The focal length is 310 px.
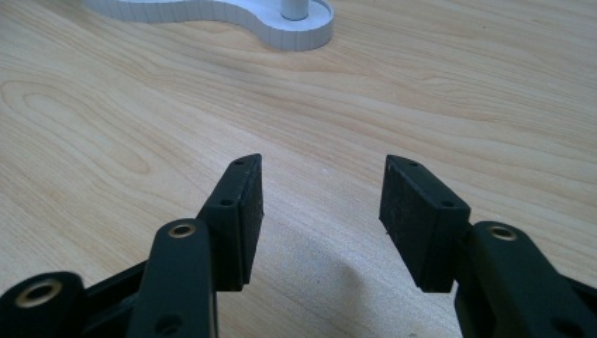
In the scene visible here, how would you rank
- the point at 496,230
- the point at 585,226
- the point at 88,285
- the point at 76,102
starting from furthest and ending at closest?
the point at 76,102 > the point at 585,226 > the point at 88,285 > the point at 496,230

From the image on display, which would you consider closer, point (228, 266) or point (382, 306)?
point (228, 266)

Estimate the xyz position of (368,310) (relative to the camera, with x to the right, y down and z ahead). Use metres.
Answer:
(0.026, 0.053, 0.114)

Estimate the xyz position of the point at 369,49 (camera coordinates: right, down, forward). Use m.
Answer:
(0.053, -0.087, 0.225)

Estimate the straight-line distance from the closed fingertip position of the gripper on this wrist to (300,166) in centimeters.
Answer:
4.4

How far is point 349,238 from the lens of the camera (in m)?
0.132

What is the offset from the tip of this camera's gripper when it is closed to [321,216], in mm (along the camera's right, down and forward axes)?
(2, 15, 26)

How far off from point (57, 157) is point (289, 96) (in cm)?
12.7

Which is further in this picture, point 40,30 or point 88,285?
point 40,30

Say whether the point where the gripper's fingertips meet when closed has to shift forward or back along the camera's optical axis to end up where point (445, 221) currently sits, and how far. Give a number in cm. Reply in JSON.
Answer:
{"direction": "back", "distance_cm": 4.2}

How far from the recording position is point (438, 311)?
0.115m

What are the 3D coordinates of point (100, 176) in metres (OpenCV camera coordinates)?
(-0.095, 0.004, 0.146)

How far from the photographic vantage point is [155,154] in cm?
15.6

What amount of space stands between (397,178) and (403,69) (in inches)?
5.77

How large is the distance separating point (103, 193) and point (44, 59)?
0.131 meters

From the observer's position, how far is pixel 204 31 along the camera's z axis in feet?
0.759

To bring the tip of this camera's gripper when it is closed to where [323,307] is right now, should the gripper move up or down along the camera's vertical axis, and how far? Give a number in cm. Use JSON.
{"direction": "down", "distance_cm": 4.5}

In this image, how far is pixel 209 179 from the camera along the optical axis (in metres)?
0.148

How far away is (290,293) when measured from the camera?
0.117 meters

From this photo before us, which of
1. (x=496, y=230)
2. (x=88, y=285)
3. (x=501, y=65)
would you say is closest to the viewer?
(x=496, y=230)

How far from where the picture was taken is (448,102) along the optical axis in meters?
0.192

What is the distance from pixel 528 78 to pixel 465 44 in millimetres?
51

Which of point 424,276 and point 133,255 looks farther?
point 133,255

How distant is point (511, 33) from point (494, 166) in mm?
160

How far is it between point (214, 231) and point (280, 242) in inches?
2.43

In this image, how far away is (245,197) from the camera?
0.251 feet

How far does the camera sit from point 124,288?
2.45 inches
